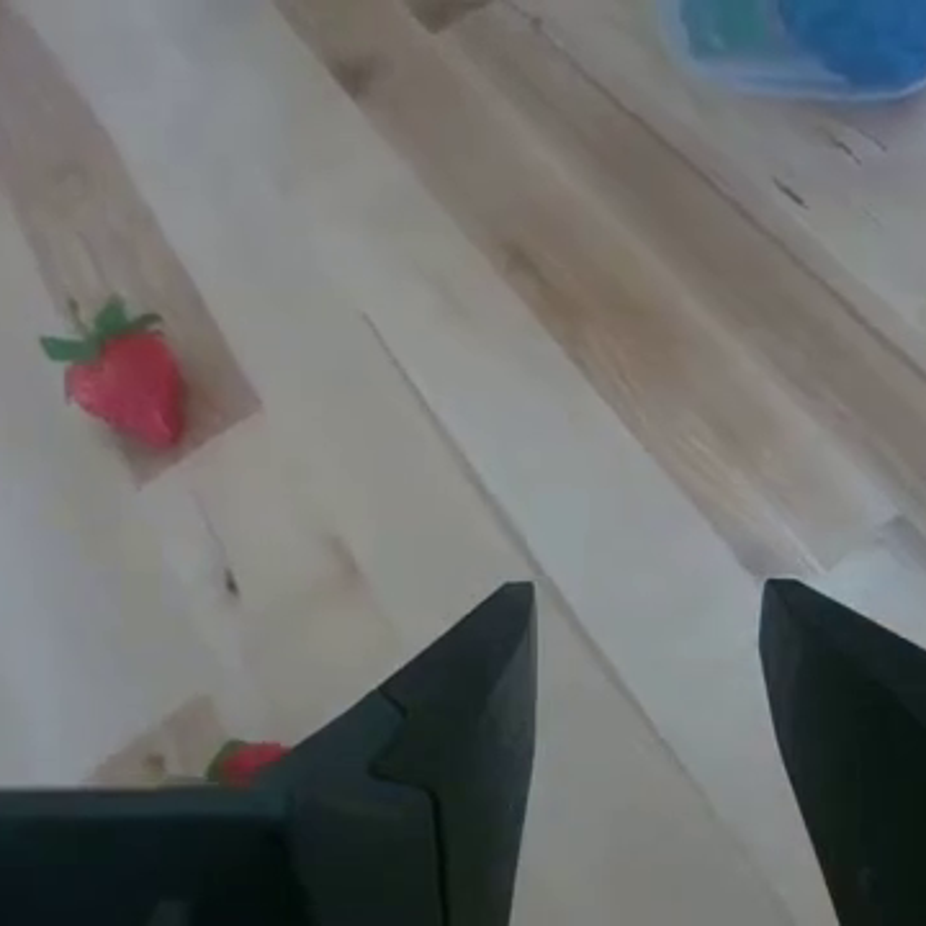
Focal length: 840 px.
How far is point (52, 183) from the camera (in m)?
0.33
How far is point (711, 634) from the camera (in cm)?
21.9
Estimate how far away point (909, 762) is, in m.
0.07
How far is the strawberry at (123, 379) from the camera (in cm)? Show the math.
Real size ≈ 4.3 cm
Edge pixels: (94, 320), (158, 448)
Size in the image = √((158 − 94)² + (448 − 320)²) = 143 px
Distance from the camera = focal length × real size ÷ size in the image = 840 × 4.3 ÷ 143 = 25.3 cm
